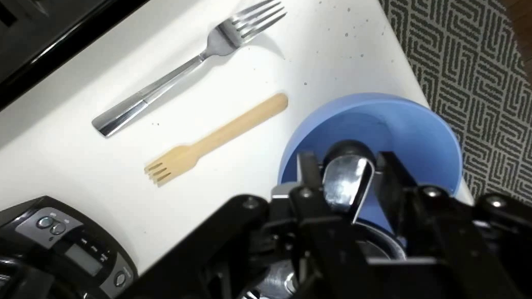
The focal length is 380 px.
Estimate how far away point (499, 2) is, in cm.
131.2
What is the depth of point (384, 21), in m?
0.341
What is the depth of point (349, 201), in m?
0.179
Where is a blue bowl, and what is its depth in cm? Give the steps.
Location: (378, 119)
Edges: (293, 135), (459, 146)
Apparent size = √((459 − 293)² + (146 − 135)²) = 166 px
True size ≈ 14.8 cm
Distance from the camera = focal length × true size ÷ apparent size = 380 × 14.8 ÷ 166 = 33.9 cm
